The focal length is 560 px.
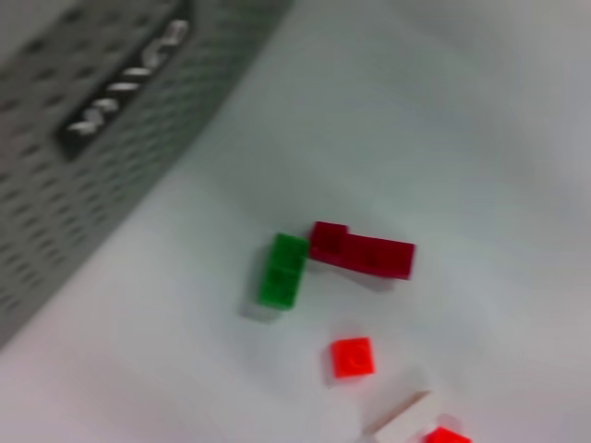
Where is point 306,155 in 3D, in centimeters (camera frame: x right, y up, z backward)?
(0.8, 3.4, -27.8)

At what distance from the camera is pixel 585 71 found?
0.327 m

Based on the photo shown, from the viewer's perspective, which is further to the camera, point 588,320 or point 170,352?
point 588,320

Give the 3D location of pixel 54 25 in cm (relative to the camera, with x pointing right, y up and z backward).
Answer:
(-4.8, 4.1, -11.5)

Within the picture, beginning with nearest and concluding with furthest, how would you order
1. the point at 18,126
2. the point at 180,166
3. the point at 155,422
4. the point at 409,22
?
1. the point at 18,126
2. the point at 155,422
3. the point at 180,166
4. the point at 409,22

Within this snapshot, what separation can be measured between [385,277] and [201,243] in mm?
87

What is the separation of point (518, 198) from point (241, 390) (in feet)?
0.558

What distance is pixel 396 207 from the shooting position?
0.910 feet

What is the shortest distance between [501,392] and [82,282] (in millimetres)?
191

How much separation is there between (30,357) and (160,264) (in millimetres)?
62

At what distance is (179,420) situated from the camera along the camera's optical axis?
0.229 m

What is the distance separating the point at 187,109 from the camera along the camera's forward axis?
220 millimetres

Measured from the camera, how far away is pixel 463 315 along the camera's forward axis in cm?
26.5

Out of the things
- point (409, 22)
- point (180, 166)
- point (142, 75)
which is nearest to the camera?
point (142, 75)

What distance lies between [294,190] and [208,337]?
0.080 meters

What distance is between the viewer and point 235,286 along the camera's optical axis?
250 millimetres

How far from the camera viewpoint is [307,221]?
0.267m

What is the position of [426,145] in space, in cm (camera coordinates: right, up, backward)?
(7.1, 4.1, -29.2)

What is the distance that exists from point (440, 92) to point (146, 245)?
0.174 metres

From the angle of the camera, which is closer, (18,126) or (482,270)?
(18,126)

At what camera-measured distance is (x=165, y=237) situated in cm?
25.2

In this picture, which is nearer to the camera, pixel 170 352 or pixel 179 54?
pixel 179 54

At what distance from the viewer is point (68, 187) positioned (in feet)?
0.561
